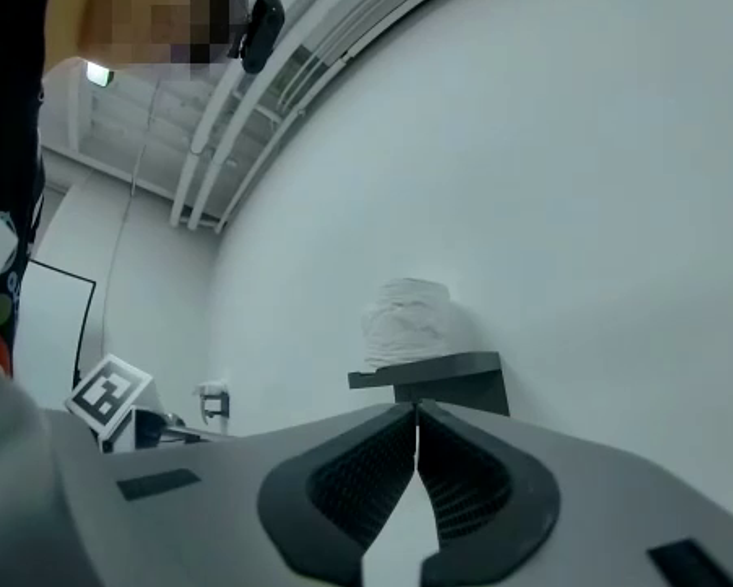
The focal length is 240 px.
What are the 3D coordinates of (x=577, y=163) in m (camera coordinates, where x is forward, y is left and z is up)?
(0.217, -0.266, 0.169)

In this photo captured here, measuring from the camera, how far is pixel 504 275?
0.28 m

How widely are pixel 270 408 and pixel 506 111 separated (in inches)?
35.39

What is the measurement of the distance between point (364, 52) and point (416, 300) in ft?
4.87

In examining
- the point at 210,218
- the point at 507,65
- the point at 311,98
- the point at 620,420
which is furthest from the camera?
the point at 210,218

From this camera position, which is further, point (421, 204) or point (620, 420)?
point (421, 204)

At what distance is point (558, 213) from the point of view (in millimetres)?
232

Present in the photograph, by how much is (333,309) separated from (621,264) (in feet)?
1.63

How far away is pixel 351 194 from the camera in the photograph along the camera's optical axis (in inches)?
23.67

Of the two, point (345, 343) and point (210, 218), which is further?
point (210, 218)

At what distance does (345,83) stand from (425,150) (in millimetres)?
955

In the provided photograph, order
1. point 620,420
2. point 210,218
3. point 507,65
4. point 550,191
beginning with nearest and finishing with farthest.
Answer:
point 620,420 → point 550,191 → point 507,65 → point 210,218

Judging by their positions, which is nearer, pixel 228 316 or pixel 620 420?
pixel 620 420

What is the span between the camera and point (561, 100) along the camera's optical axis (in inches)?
9.35

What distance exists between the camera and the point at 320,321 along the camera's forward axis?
563 millimetres

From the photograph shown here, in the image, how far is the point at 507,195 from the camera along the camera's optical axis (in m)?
0.29

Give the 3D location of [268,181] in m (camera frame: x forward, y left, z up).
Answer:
(1.379, 0.601, 0.653)

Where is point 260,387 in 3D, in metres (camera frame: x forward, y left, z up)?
(0.752, 0.338, -0.295)

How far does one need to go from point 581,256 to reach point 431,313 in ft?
0.61

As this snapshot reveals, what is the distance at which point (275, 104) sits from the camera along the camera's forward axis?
48.40 inches

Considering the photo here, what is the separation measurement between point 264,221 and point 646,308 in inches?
52.40

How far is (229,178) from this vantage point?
1893 millimetres

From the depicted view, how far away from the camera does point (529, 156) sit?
0.892ft
